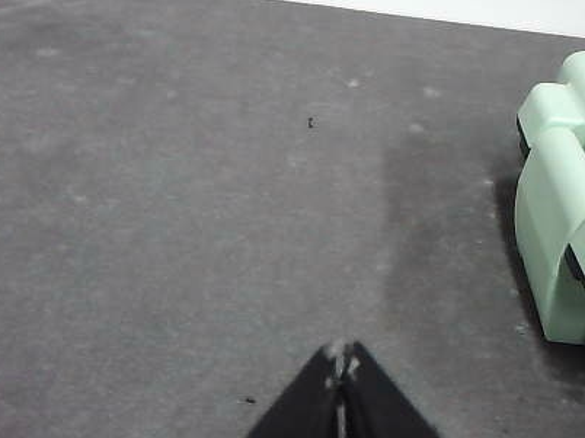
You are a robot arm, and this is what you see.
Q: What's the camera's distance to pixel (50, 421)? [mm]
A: 246 mm
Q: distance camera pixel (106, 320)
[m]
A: 0.288 m
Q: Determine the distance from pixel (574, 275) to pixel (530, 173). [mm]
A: 81 mm
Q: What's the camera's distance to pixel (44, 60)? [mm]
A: 503 mm
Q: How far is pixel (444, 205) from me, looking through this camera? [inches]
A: 15.0 in
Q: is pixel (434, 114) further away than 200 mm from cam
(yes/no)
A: Yes
